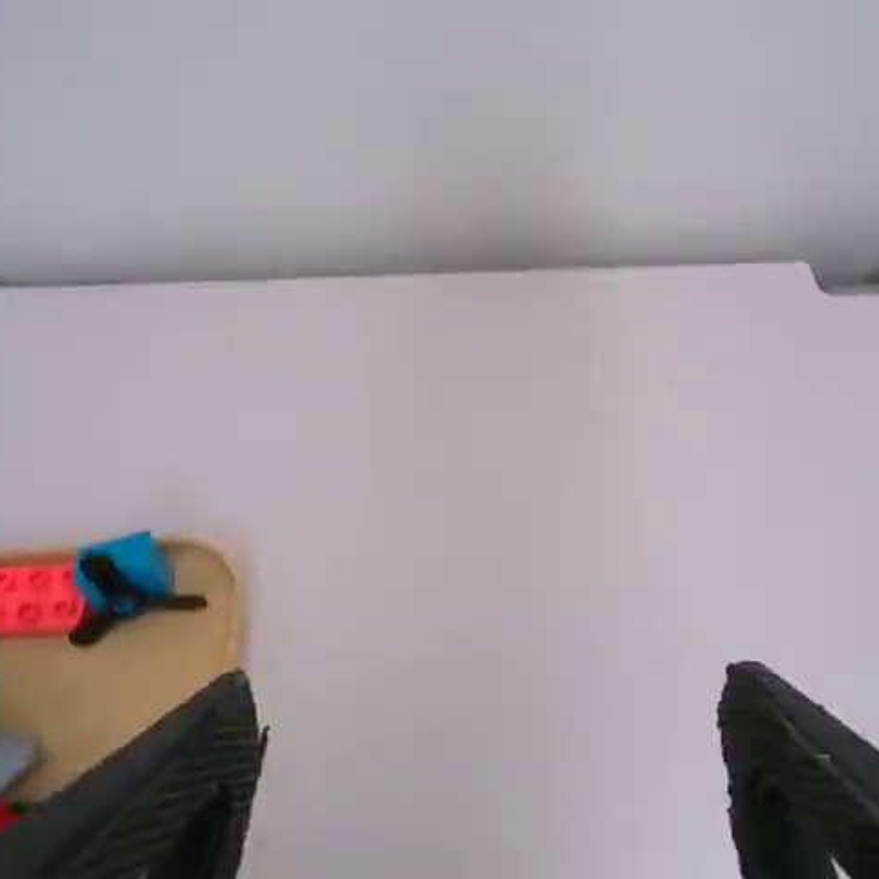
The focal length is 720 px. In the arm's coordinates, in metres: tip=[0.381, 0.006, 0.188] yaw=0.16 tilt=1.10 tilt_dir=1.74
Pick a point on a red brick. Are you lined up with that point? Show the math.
Red brick: pixel (6, 601)
Where the gripper would land, going straight down: below the image
Gap right in the image: about -0.225 m
Gap up in the image: about 0.109 m
Image right, in the arm's axes = (cos(yaw), sin(yaw)) = (cos(0.16), sin(0.16)) = (0.987, 0.159)
Image up, in the arm's axes = (-sin(yaw), cos(yaw)) = (-0.159, 0.987)
Move = gap right * image right + gap up * image up = -0.225 * (0.987, 0.159) + 0.109 * (-0.159, 0.987) = (-0.239, 0.072) m
Target = tip + move = (0.381, 0.006) + (-0.239, 0.072) = (0.142, 0.078) m
Distance to move = sqrt((-0.239)^2 + 0.072^2) = 0.250 m
Lined up (within 0.02 m)? 0.250 >= 0.02, so no
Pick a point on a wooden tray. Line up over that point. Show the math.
Wooden tray: pixel (162, 678)
Where the gripper would land, going straight down: below the image
Gap right in the image: about -0.150 m
Gap up in the image: about 0.078 m
Image right, in the arm's axes = (cos(yaw), sin(yaw)) = (cos(0.16), sin(0.16)) = (0.987, 0.159)
Image up, in the arm's axes = (-sin(yaw), cos(yaw)) = (-0.159, 0.987)
Move = gap right * image right + gap up * image up = -0.150 * (0.987, 0.159) + 0.078 * (-0.159, 0.987) = (-0.160, 0.053) m
Target = tip + move = (0.381, 0.006) + (-0.160, 0.053) = (0.221, 0.059) m
Distance to move = sqrt((-0.160)^2 + 0.053^2) = 0.169 m
Lined up before moving (within 0.02 m)? 0.169 >= 0.02, so no
